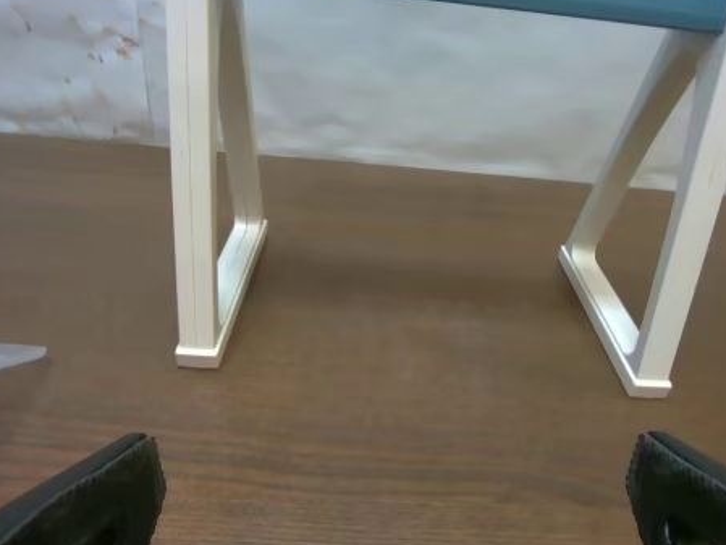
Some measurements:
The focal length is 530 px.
pixel (269,266) or pixel (125,38) nearer to camera
Pixel (269,266)
Does pixel (545,409) fall at a range of less than 20 centimetres from the camera?
Nope
What distance separates pixel (8,194) from the camera, in cm?
48.5 centimetres
Taking pixel (704,500) as the closer one, how much farther is pixel (141,194), in cm?
43.2 centimetres
what is distance of pixel (112,301) to the camera
Give it in cm.
37.0 centimetres
How far is it from pixel (141,194) over to pixel (545,409), in cm?
39.9 centimetres
